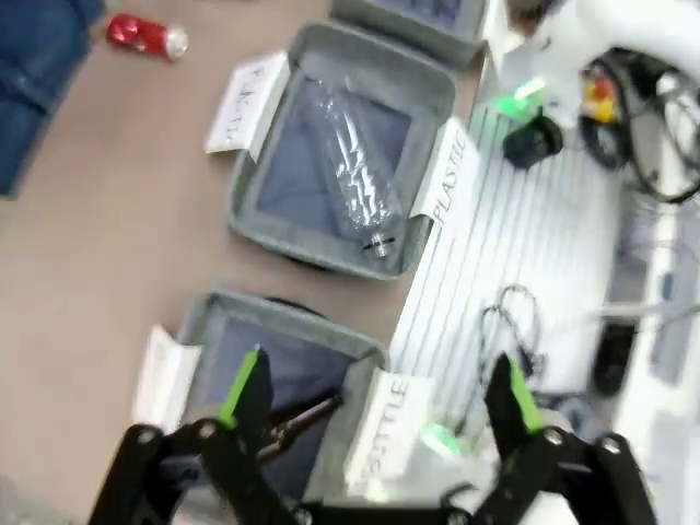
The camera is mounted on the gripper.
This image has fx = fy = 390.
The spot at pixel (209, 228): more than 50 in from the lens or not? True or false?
False
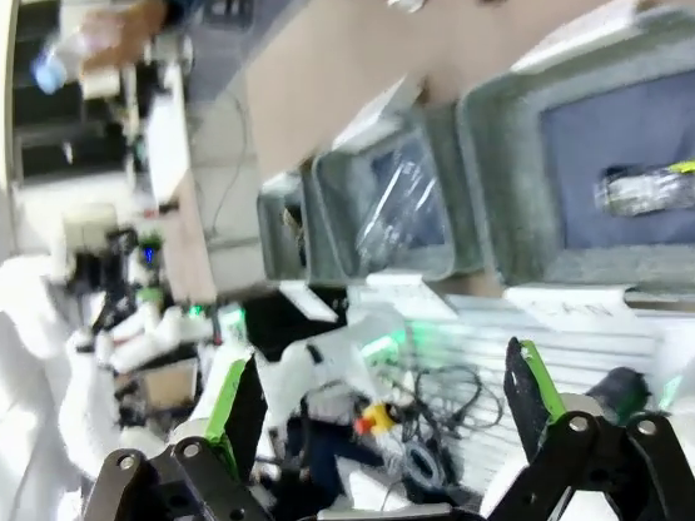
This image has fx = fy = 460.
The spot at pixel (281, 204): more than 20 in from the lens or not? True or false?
True
